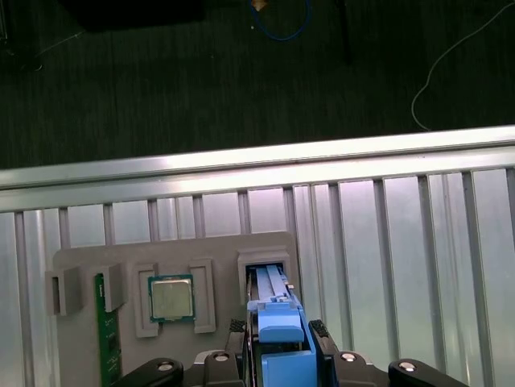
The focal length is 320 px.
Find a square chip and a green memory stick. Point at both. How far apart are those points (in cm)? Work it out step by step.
Square chip: pixel (170, 298), depth ≈ 25.5 cm
Green memory stick: pixel (105, 338), depth ≈ 24.7 cm
Difference in the image plane ≈ 5.7 cm
Depth difference = 25.5 - 24.7 = 0.8 cm
Total distance = sqrt(difference in the image plane^2 + depth difference^2) = sqrt(5.7^2 + 0.8^2) = 5.8 cm
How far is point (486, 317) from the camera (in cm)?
27.5
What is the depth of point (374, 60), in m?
1.104
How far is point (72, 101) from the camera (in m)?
1.089
